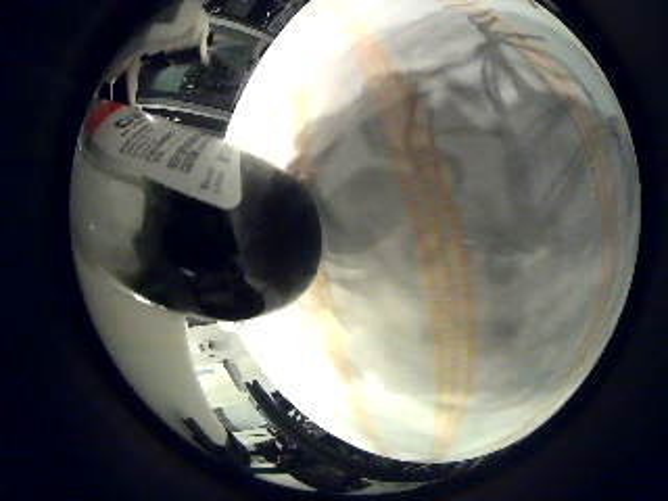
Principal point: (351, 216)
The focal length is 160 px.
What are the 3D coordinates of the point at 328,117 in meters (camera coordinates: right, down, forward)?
(-0.014, -0.045, 0.073)

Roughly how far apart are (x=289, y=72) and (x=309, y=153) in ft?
0.404

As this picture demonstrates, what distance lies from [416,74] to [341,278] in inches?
3.42

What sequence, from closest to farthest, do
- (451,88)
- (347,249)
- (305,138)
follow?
(451,88) < (347,249) < (305,138)

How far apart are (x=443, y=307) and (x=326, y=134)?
85 mm

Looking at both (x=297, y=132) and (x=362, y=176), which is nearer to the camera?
(x=362, y=176)

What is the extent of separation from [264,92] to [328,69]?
0.506ft

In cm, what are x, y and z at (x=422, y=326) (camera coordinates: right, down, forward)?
(2.1, 3.9, 4.1)

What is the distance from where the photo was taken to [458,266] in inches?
1.48

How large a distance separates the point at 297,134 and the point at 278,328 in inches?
5.91

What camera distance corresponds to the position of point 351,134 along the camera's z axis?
0.207 feet

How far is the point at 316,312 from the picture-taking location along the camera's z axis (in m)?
0.072

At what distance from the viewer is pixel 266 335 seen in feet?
0.398

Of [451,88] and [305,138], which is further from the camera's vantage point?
[305,138]

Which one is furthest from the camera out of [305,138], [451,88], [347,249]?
[305,138]

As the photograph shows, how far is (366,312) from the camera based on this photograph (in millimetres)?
54

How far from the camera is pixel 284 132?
103mm

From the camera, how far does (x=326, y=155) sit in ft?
0.236

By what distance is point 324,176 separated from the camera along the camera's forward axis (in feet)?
0.235

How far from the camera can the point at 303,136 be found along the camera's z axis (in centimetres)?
8.6

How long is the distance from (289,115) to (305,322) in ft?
0.460

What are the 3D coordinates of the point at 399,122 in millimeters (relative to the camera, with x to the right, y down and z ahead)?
(15, -29, 51)

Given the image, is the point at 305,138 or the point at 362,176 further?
the point at 305,138
